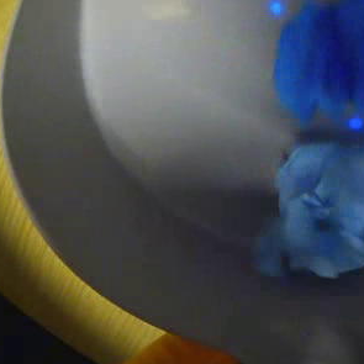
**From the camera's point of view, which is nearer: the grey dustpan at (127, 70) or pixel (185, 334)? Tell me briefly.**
Looks like pixel (185, 334).

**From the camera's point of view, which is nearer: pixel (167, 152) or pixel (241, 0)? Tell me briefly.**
Looks like pixel (241, 0).

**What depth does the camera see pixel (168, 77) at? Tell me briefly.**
Somewhere near 15.2 centimetres.

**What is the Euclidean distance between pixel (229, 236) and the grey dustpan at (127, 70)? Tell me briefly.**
8.6 centimetres

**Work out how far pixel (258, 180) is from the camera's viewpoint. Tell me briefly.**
Looks like 14.8 centimetres.

